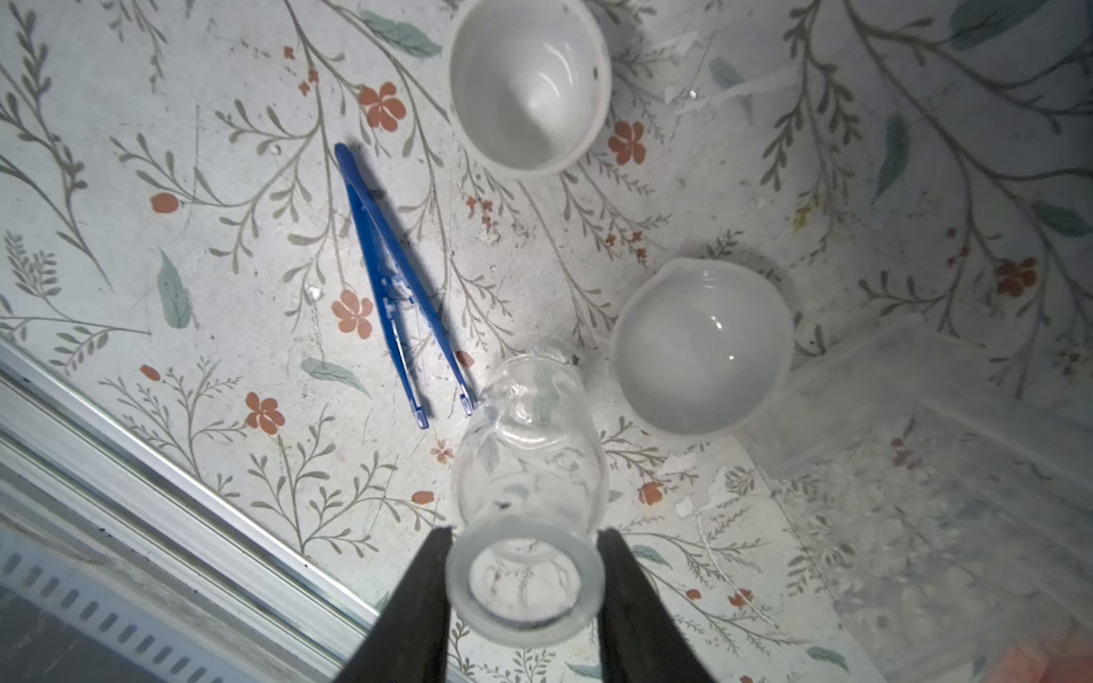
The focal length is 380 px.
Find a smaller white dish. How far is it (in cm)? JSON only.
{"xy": [703, 328], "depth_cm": 14.7}
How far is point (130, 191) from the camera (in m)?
0.146
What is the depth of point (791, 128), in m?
0.137
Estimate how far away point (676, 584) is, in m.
0.199
